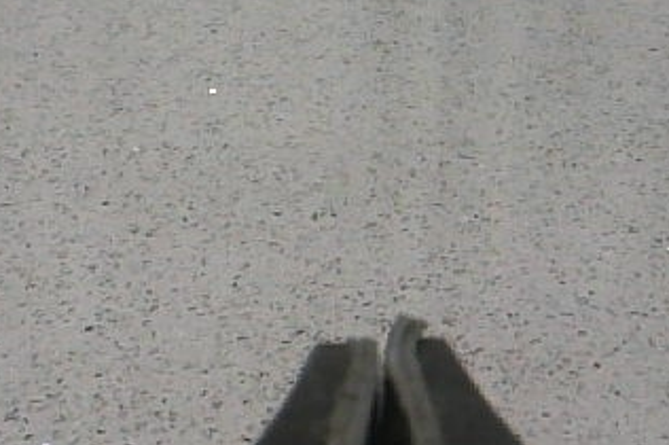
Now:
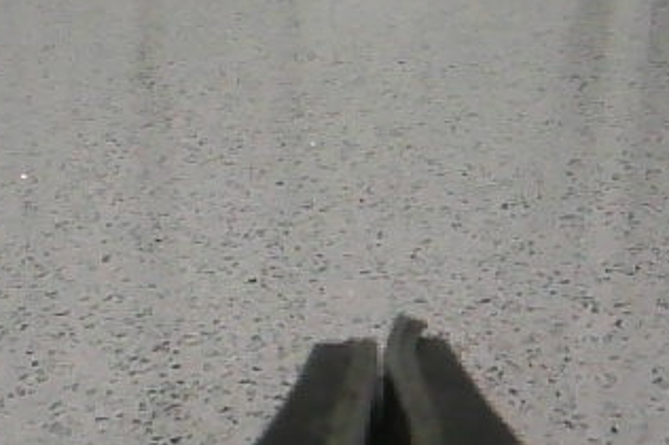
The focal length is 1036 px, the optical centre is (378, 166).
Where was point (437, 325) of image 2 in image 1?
[254, 356]
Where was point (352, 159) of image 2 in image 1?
[170, 161]
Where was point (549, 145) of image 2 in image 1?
[352, 129]
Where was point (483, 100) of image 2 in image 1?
[292, 74]
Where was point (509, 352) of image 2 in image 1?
hidden
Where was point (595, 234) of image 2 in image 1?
[391, 237]
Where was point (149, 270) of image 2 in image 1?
out of view
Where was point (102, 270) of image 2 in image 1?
out of view
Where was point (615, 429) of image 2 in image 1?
out of view
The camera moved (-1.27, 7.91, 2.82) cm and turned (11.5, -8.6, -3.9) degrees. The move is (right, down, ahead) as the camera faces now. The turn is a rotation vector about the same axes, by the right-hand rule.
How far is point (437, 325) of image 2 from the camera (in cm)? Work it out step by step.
Match in image 1: (254, 356)
Lens distortion: small
With the camera's turn undone = (254, 356) rotated by (-11.5, 8.6, 3.9) degrees = (387, 576)
Parallax in y = 576 − 325 = 251 px
Pixels from centre = 576 − 166 = 410 px
Depth = (focal length × move down − pixels from centre × move ahead) ÷ parallax = (1036 × 7.91 − 410 × 2.82) ÷ 251 = (8194.76 − 1156.2) ÷ 251 = 7038.56 ÷ 251 = 28.0 cm
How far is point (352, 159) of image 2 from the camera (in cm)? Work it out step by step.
Match in image 1: (170, 161)
Lens distortion: small
With the camera's turn undone = (170, 161) rotated by (-11.5, 8.6, 3.9) degrees = (320, 361)
Parallax in y = 361 − 159 = 202 px
Pixels from centre = 361 − 166 = 195 px
Depth = (focal length × move down − pixels from centre × move ahead) ÷ parallax = (1036 × 7.91 − 195 × 2.82) ÷ 202 = (8194.76 − 549.9) ÷ 202 = 7644.86 ÷ 202 = 37.8 cm
